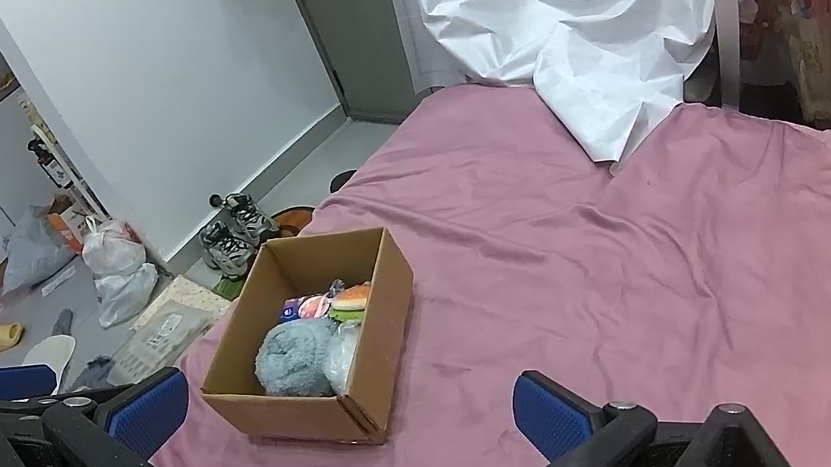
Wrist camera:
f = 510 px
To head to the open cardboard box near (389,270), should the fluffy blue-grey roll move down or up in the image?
up
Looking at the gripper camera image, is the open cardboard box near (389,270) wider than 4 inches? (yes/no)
yes
